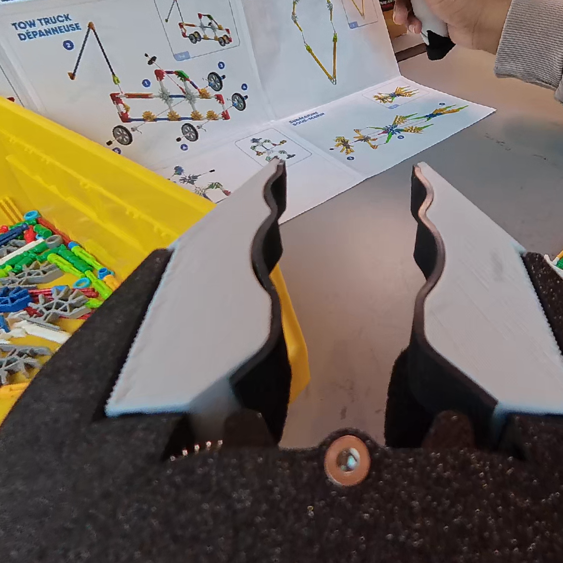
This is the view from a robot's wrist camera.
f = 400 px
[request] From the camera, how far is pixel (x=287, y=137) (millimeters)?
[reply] 389 mm or so.
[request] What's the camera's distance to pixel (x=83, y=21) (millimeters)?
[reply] It's 307 mm away.
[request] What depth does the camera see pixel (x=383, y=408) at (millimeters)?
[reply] 199 mm from the camera.
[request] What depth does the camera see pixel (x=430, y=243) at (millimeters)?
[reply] It's about 97 mm away.
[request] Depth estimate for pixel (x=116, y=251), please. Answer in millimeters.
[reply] Around 259 mm.
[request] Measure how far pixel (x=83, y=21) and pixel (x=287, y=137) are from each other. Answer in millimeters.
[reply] Looks like 185 mm.
